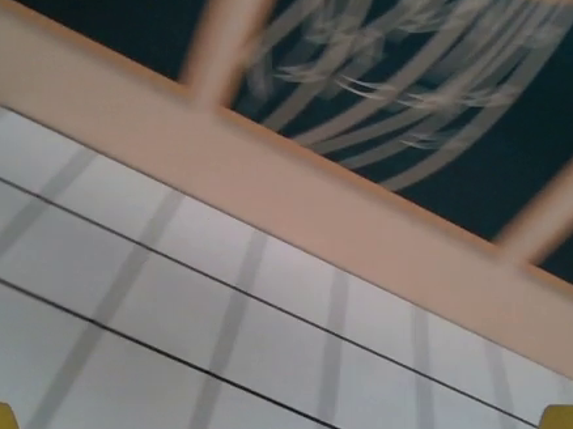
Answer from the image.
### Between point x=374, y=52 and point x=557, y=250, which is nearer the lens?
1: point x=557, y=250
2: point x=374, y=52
2

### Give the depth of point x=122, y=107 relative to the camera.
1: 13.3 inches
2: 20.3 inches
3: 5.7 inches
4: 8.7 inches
2

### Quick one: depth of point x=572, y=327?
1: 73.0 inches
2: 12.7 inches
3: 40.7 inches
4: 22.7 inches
4

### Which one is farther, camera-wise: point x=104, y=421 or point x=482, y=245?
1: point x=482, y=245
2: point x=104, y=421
1

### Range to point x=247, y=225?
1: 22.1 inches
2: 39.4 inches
1

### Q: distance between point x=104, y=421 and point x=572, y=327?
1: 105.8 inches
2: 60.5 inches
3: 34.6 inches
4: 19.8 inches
4

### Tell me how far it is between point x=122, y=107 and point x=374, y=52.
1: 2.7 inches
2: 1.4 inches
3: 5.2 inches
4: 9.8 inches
4

